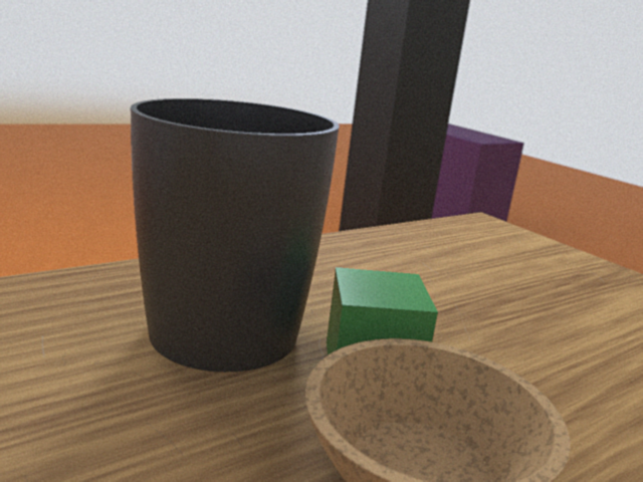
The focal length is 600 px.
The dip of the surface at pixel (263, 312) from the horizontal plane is 83°.
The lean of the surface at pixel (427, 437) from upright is 90°.
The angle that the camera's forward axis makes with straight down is 70°.
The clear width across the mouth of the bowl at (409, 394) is 72 millimeters.
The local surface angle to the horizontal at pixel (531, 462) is 61°.
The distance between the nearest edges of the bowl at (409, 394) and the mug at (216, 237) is 38 millimeters.
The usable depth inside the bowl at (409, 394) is 24 millimeters.
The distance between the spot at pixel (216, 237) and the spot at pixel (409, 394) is 91 millimeters.
